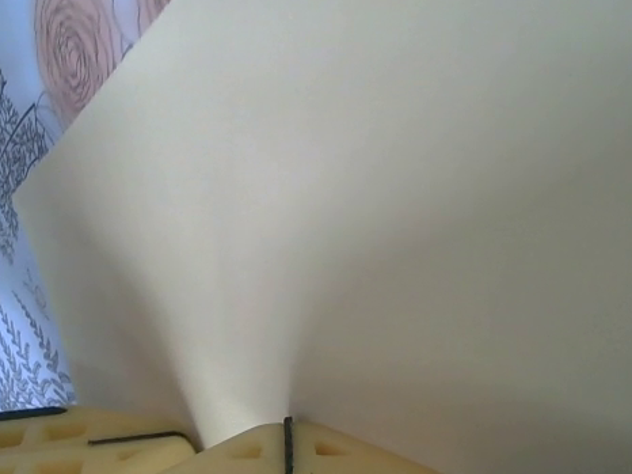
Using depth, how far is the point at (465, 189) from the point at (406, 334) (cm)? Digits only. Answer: 2.2
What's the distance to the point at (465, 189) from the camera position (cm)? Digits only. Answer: 6.0
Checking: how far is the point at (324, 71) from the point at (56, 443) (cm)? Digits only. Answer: 10.0
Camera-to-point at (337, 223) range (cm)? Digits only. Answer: 7.4
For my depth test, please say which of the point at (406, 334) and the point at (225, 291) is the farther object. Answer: point at (225, 291)
